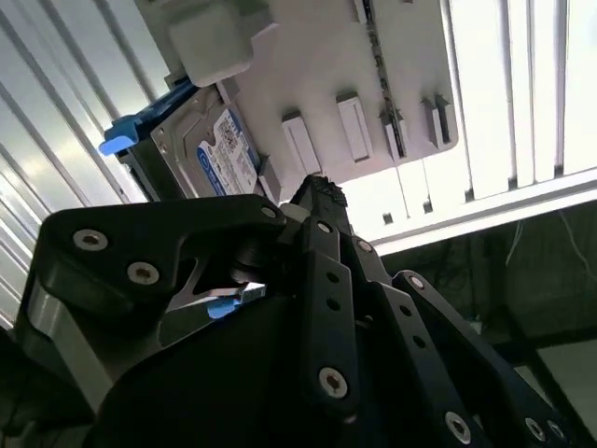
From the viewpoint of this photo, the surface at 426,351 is 8.2 centimetres away.
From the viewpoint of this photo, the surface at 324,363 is 6.6 centimetres away.
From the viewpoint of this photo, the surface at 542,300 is 151.0 centimetres away.
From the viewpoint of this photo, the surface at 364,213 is 36.5 centimetres away.
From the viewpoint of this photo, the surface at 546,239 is 135.6 centimetres away.
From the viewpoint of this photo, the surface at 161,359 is 6.3 centimetres away.
